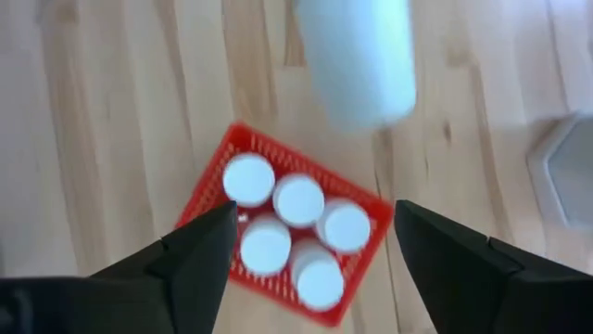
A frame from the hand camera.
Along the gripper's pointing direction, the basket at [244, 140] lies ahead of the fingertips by 5.5 in.
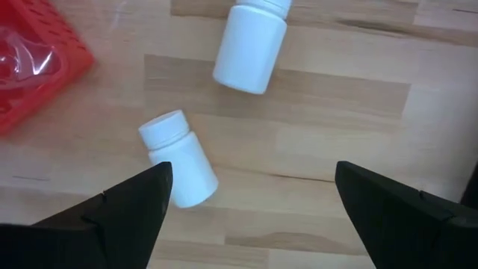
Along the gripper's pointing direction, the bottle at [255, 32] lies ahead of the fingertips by 2.7 in.
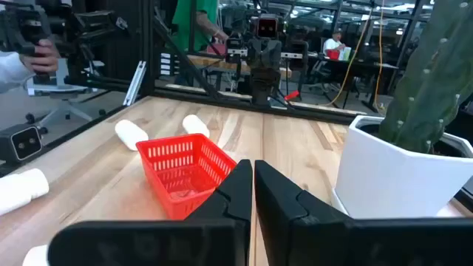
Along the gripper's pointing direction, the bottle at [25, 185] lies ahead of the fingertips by 5.8 in.
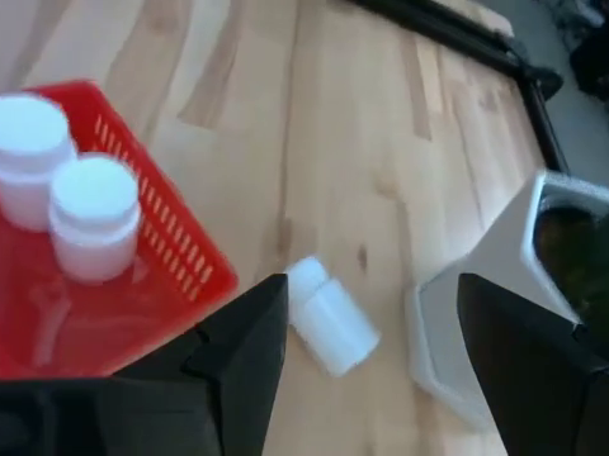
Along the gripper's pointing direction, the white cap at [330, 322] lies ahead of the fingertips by 4.6 in.
